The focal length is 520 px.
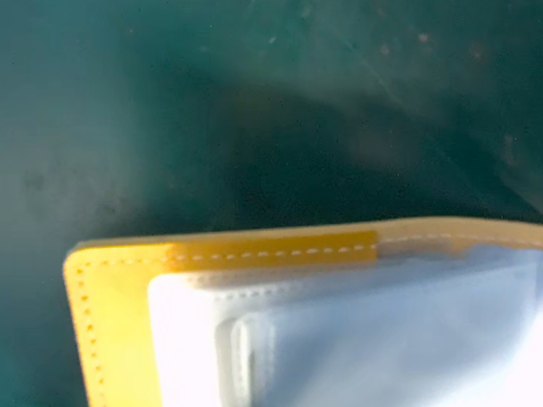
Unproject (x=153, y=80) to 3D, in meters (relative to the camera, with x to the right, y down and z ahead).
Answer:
(-0.027, -0.029, 0.137)

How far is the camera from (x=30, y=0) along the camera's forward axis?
0.485 feet

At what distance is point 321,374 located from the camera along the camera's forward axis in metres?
0.094

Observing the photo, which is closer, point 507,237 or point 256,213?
point 507,237

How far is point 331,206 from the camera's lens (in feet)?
0.402

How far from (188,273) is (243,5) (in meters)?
0.055

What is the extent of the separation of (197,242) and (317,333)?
0.030 m

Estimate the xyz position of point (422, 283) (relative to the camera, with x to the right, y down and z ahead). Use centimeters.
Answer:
(2.8, 1.4, 9.3)

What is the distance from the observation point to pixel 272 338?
9.1 centimetres

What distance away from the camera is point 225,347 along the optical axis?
0.098m

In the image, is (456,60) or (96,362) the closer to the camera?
(456,60)

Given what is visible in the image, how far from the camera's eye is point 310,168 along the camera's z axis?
0.122 metres

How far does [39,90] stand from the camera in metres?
0.159

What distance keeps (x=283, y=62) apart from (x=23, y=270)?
0.404ft

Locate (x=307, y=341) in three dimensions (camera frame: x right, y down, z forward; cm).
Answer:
(0.7, 2.2, 9.2)

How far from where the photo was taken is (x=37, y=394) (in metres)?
0.220

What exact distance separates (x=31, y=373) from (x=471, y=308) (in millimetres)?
175

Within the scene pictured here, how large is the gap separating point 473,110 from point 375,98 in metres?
0.021

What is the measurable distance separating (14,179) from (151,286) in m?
0.092

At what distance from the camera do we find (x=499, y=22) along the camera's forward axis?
0.289 ft
